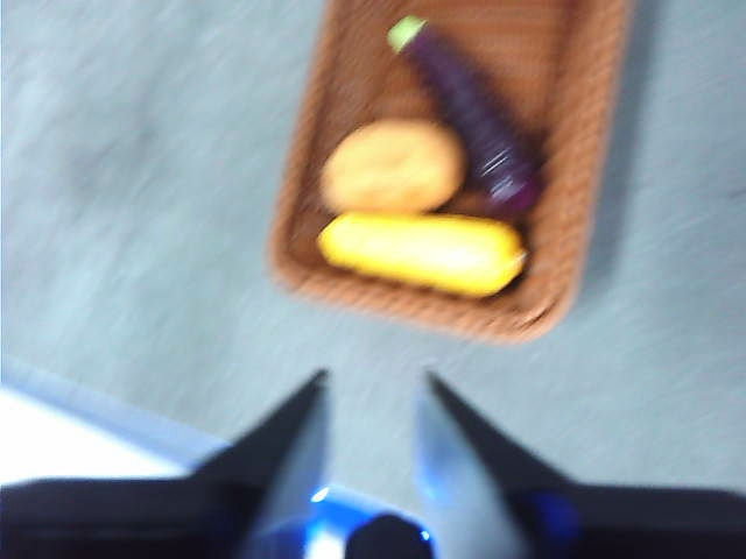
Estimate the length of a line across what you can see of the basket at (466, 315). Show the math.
Actual size ~ 19.5 cm
Opposite edges: (298, 119), (598, 179)
Size in pixels = sqrt((598 - 298)**2 + (179 - 119)**2) = 306 px
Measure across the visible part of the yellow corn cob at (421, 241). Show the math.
Actual size ~ 4.6 cm
Opposite edges: (416, 285), (425, 215)
Size in pixels = sqrt((425 - 416)**2 + (285 - 215)**2) = 71 px
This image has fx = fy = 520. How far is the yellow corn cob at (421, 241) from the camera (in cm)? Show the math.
Distance from the camera = focal length * actual size / size in pixels = 520 * 4.6 / 71 = 33.7 cm
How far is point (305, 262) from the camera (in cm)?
35.4
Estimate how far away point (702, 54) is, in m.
0.341
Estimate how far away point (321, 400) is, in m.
0.106
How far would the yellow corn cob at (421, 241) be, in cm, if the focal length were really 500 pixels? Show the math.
Distance from the camera = focal length * actual size / size in pixels = 500 * 4.6 / 71 = 32.4 cm
